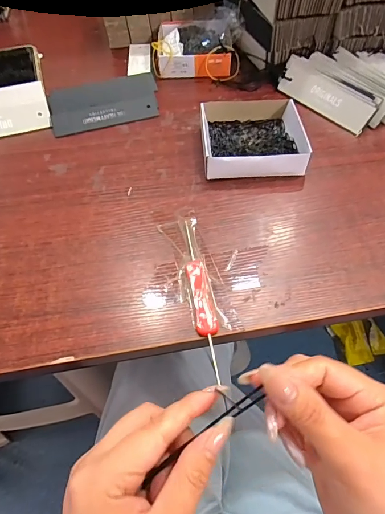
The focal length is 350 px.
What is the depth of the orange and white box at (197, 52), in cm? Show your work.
Endpoints: (156, 54), (232, 54)
True span ≈ 10.8 cm
Apparent span = 232 − 156 = 76 px
Distance from the camera = focal length × true span / apparent span = 350 × 10.8 / 76 = 49.7 cm
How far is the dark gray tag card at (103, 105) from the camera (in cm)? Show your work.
Endpoints: (49, 111), (156, 89)
True span ≈ 13.7 cm
Apparent span = √((156 − 49)² + (111 − 89)²) = 109 px
Distance from the camera = focal length × true span / apparent span = 350 × 13.7 / 109 = 44.0 cm
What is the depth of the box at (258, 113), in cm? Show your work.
Endpoints: (201, 142), (310, 142)
True span ≈ 11.7 cm
Apparent span = 310 − 201 = 109 px
Distance from the camera = focal length × true span / apparent span = 350 × 11.7 / 109 = 37.6 cm
